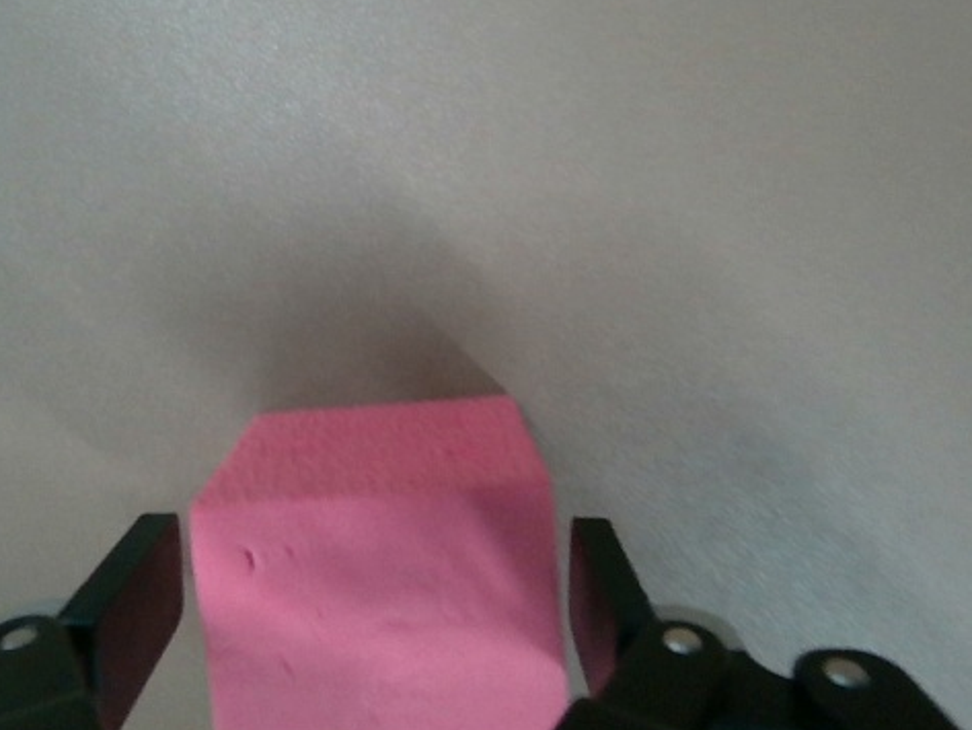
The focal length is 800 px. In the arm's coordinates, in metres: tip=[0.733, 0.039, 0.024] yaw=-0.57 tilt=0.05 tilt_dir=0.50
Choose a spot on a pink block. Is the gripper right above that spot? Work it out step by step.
Pink block: pixel (372, 541)
Where the gripper would land: (373, 573)
Error right in the picture ≈ 0.002 m
Error up in the picture ≈ 0.019 m
Picture right, in the arm's axes = (cos(yaw), sin(yaw)) = (cos(-0.57), sin(-0.57)) = (0.842, -0.540)
Picture up, in the arm's axes = (-sin(yaw), cos(yaw)) = (0.540, 0.842)
Move = error right · picture right + error up · picture up = 0.002 · (0.842, -0.540) + 0.019 · (0.540, 0.842) = (0.012, 0.015) m
Target = tip + move = (0.733, 0.039) + (0.012, 0.015) = (0.745, 0.054) m
Length of the move = √(0.012² + 0.015²) = 0.019 m
Lined up (within 0.02 m)? 0.019 < 0.02, so yes
